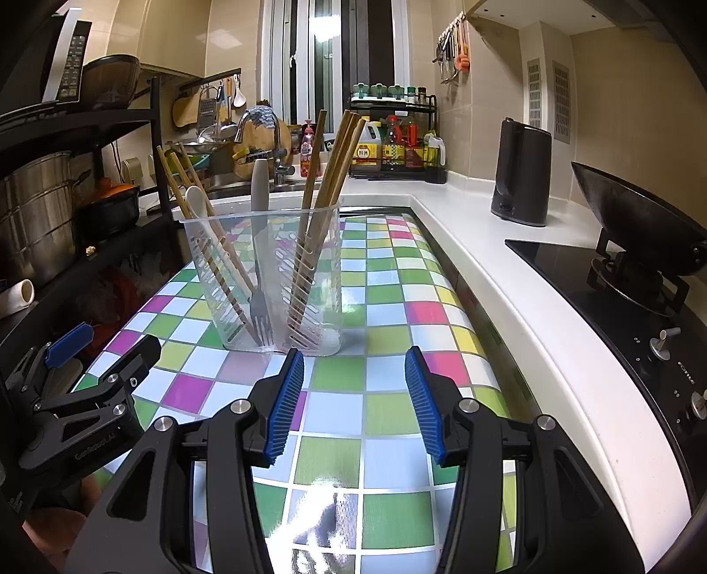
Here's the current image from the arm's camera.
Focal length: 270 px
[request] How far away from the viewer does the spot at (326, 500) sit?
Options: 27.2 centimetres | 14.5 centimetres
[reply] 14.5 centimetres
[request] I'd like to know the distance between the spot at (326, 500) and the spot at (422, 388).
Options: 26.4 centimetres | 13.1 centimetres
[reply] 13.1 centimetres
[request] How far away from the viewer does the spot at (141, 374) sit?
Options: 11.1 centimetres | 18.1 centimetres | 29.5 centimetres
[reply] 11.1 centimetres
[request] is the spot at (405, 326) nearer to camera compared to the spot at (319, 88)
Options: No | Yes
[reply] Yes
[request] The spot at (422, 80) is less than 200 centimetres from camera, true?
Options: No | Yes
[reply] Yes
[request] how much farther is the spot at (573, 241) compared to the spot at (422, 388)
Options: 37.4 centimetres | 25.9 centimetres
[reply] 37.4 centimetres
